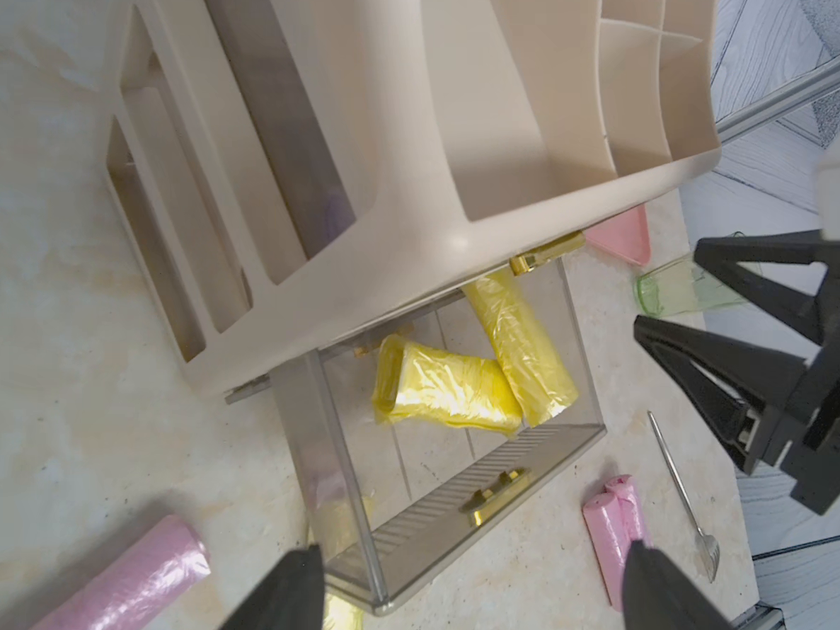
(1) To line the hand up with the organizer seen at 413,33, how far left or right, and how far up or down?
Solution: Left by 0.009 m and up by 0.088 m
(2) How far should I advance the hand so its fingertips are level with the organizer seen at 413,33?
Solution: ~0.044 m
